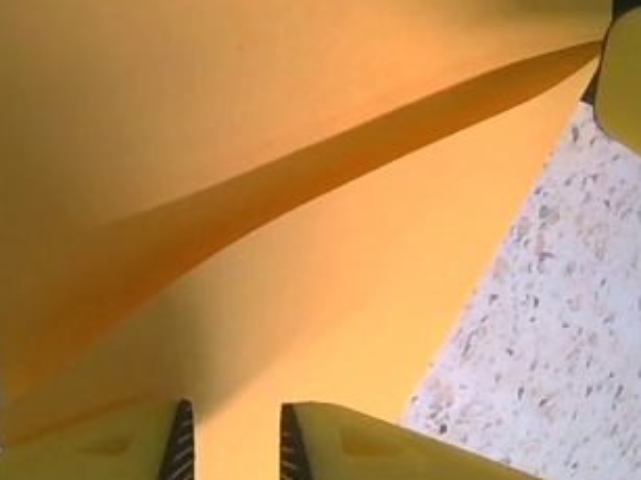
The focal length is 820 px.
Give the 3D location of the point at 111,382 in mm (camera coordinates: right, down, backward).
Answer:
(-26, 18, -103)

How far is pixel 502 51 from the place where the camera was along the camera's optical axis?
0.130m

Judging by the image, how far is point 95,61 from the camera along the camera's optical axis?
0.090m

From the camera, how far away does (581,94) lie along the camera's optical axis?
14.9 cm

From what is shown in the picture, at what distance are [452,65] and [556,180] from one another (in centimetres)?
4.5

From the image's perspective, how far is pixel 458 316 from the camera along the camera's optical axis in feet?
0.500

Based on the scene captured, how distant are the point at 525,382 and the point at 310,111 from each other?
8.7cm

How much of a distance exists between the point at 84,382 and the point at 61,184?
2.5 centimetres

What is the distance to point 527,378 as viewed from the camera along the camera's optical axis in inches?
6.78

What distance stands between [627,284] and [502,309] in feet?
0.137

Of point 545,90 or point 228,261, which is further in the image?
point 545,90

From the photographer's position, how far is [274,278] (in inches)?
4.55

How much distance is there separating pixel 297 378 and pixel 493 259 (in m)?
0.048

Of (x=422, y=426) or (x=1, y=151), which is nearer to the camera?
(x=1, y=151)

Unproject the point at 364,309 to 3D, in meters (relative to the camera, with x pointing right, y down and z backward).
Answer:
(0.006, 0.011, -0.130)

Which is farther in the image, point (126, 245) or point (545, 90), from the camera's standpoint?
point (545, 90)

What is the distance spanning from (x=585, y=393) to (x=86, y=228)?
13.0 cm

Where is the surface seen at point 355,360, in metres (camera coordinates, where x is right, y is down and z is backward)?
(0.005, 0.019, -0.134)

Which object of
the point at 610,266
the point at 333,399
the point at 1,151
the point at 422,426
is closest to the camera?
the point at 1,151

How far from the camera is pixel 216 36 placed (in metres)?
0.099

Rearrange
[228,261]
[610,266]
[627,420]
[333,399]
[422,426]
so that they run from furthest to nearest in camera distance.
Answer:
[627,420]
[610,266]
[422,426]
[333,399]
[228,261]

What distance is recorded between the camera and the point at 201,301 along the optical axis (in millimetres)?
108

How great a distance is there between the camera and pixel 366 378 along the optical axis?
5.40 inches
